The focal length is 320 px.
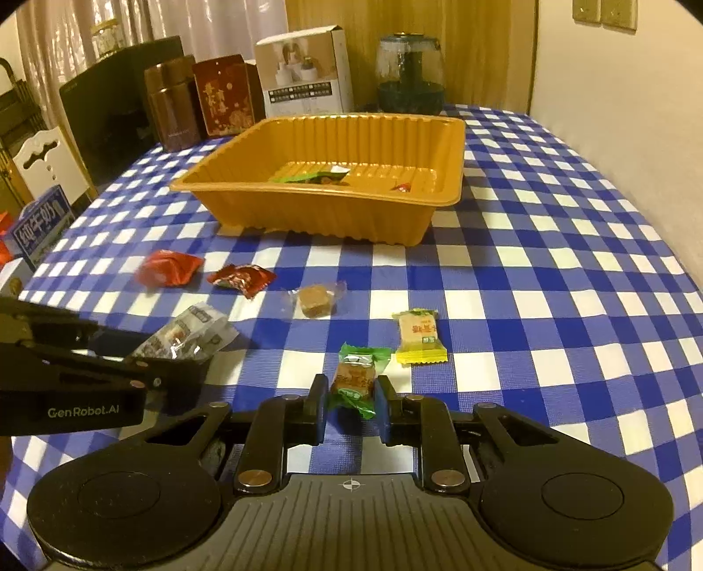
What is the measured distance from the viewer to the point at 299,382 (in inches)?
7.76

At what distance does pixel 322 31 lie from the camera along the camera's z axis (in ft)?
1.341

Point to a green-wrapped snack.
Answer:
(307, 176)

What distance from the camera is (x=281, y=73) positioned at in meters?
0.463

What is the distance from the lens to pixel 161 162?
1.771 feet

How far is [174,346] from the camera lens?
0.595 feet

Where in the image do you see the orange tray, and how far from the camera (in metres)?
(316, 215), 0.283 metres

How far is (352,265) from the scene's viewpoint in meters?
0.272

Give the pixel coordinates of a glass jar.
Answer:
(409,75)

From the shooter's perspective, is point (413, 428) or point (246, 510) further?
point (413, 428)

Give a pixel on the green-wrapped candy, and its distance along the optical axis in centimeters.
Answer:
(354,378), 14.4 centimeters

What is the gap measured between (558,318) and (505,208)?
0.155 metres

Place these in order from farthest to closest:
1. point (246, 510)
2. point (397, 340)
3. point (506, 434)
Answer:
point (397, 340)
point (506, 434)
point (246, 510)

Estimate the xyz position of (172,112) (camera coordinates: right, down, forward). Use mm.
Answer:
(-351, -346, 515)

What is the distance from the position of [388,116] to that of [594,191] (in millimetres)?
298

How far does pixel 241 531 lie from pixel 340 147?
17.07 inches

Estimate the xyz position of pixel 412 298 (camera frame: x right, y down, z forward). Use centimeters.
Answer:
(4.5, 0.9, 24.1)

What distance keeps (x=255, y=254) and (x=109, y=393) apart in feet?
0.694

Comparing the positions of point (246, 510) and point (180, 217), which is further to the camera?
point (180, 217)

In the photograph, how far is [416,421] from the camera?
0.287 ft

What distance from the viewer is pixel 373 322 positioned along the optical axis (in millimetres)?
228
